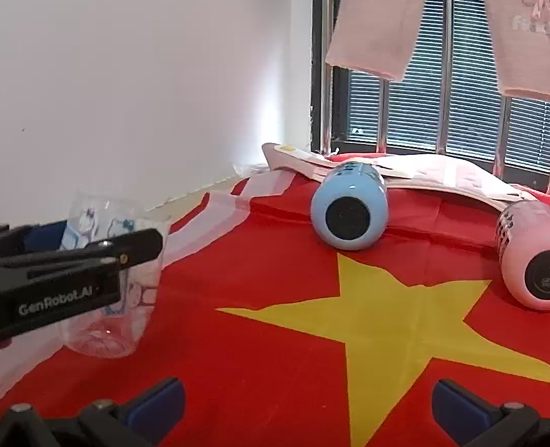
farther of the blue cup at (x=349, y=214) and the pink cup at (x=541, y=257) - the blue cup
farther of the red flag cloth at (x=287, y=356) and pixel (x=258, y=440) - the red flag cloth at (x=287, y=356)
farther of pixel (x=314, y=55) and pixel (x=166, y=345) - pixel (x=314, y=55)
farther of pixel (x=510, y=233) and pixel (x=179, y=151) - pixel (x=179, y=151)
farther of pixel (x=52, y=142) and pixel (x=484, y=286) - pixel (x=52, y=142)
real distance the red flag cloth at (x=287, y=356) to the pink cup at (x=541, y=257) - 0.21 metres
